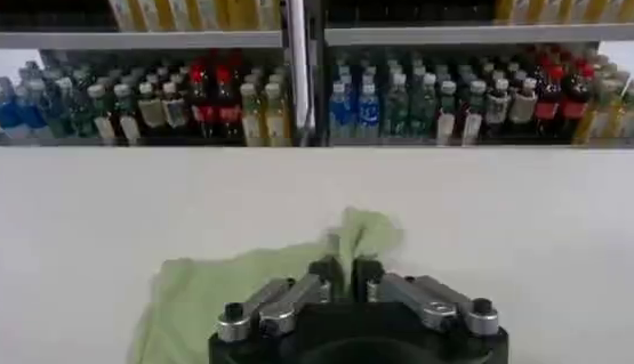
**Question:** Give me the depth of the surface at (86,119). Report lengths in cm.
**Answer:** About 115.3 centimetres.

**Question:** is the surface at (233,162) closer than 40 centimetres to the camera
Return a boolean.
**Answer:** true

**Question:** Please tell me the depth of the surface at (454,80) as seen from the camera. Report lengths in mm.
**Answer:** The surface at (454,80) sits about 1051 millimetres away.

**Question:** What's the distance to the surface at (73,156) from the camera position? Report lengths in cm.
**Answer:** It's about 33.6 centimetres away.

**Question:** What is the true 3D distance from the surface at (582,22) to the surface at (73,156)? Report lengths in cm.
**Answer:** roughly 111.1 centimetres

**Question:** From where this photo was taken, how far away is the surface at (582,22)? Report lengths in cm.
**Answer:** The camera is 91.2 centimetres from the surface at (582,22).

